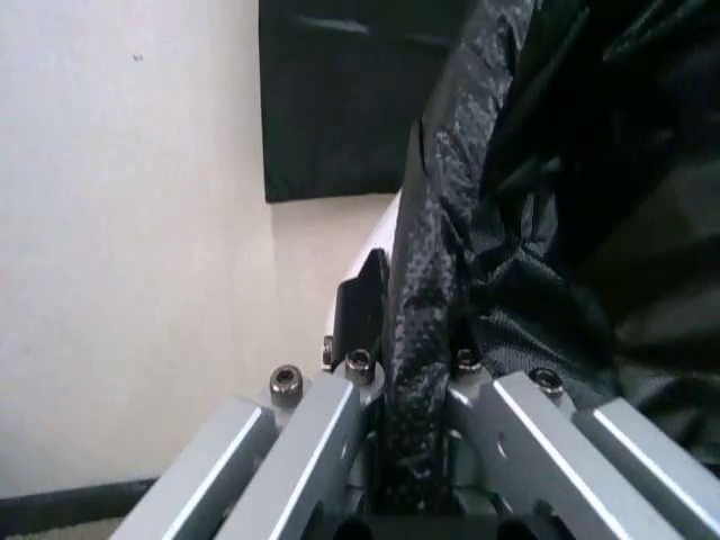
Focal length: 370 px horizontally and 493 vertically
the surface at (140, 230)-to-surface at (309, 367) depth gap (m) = 0.123
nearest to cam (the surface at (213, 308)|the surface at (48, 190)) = surface at (48, 190)
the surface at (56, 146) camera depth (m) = 0.332
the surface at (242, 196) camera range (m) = 0.384
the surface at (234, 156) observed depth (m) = 0.365
